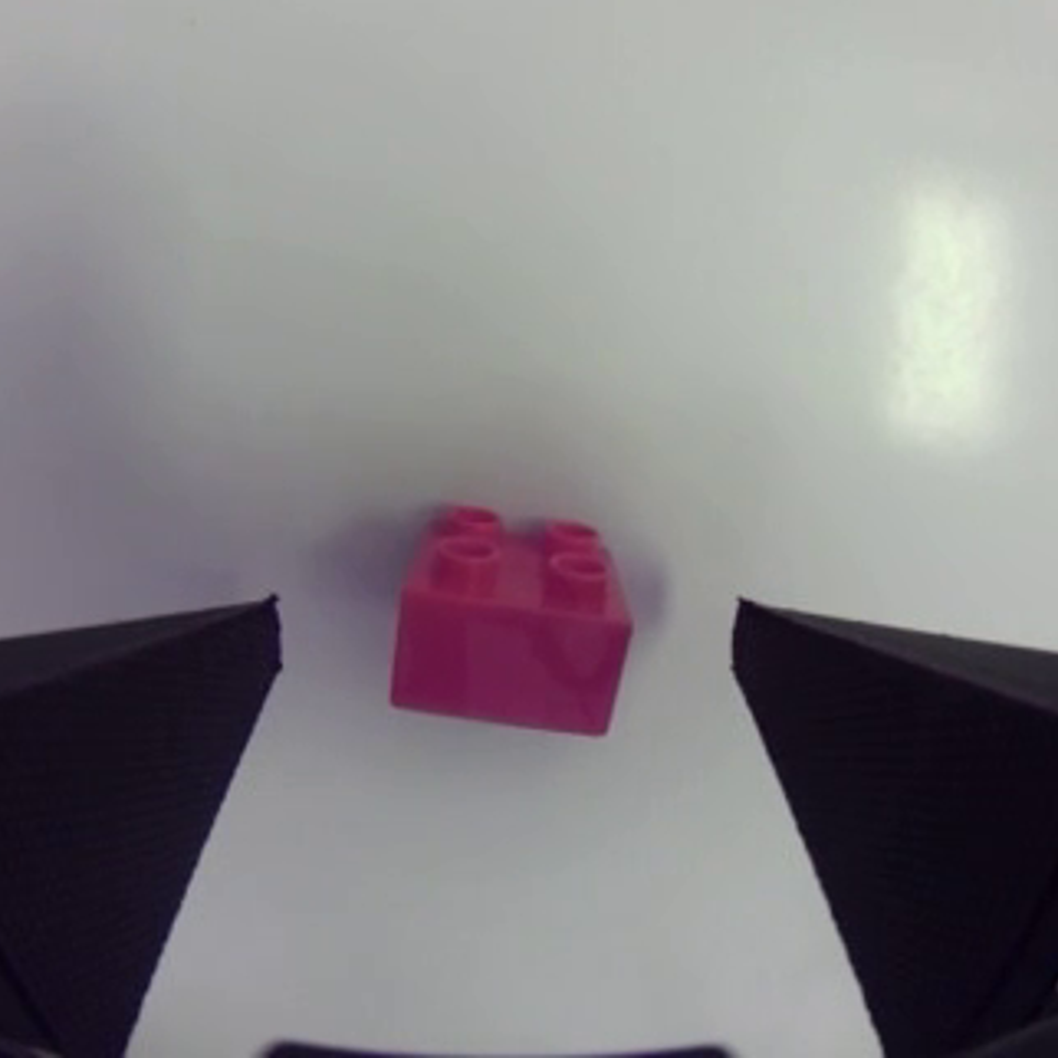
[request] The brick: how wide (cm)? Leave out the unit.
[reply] 2.9
